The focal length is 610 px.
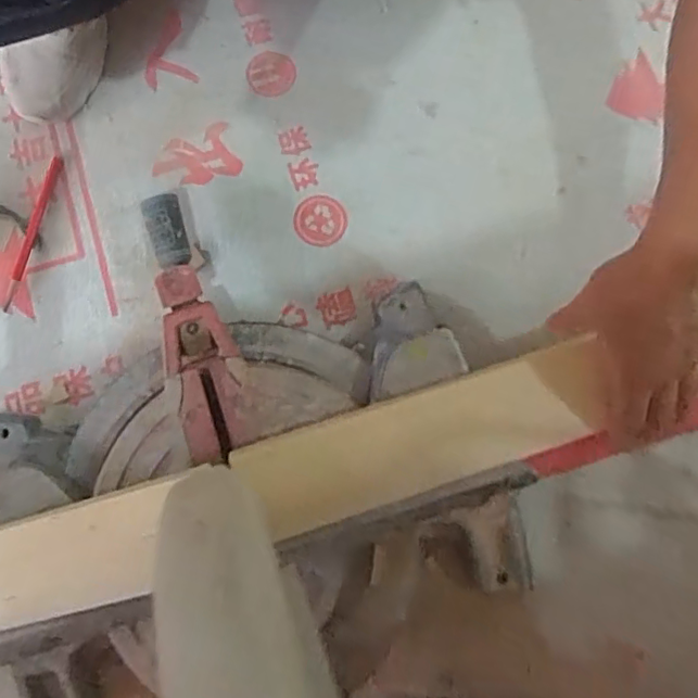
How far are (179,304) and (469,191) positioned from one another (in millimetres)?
319

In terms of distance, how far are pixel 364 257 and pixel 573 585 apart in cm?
34.2

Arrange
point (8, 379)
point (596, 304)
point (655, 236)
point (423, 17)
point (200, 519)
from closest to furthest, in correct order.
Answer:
point (200, 519) → point (655, 236) → point (596, 304) → point (8, 379) → point (423, 17)

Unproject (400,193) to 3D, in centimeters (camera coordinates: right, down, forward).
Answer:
(4.9, -16.4, 63.1)

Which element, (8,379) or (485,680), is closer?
(8,379)

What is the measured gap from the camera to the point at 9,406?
57.0 cm

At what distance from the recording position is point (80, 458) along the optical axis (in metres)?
0.54

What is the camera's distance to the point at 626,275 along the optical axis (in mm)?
470

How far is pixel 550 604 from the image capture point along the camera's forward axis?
66.2 centimetres

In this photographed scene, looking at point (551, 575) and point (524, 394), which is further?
point (551, 575)

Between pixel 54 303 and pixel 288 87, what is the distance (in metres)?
0.33

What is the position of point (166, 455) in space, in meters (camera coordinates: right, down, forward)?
(-0.158, 0.085, 0.530)

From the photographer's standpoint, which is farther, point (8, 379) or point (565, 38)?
point (565, 38)

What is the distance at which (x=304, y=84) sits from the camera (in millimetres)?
612

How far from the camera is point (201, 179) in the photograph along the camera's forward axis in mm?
598

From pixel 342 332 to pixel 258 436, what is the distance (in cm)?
13.8

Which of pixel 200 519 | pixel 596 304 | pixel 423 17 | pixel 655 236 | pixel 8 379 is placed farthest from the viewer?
pixel 423 17

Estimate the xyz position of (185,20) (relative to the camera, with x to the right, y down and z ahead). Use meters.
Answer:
(-0.177, -0.358, 0.587)

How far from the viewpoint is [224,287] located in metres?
0.60

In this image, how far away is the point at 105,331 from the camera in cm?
58.1

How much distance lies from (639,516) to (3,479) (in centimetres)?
55.9

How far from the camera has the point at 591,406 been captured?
0.54m

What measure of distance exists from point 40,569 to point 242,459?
170 millimetres
